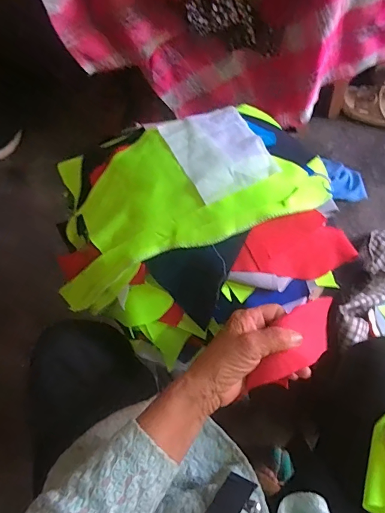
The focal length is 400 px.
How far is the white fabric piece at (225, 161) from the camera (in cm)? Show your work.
Edges: (156, 125), (279, 170)
True size ≈ 16.4 cm
Size in pixels = √((279 − 156)² + (170 − 125)²) = 131 px
Depth = focal length × true size / size in pixels = 400 × 16.4 / 131 = 50.1 cm
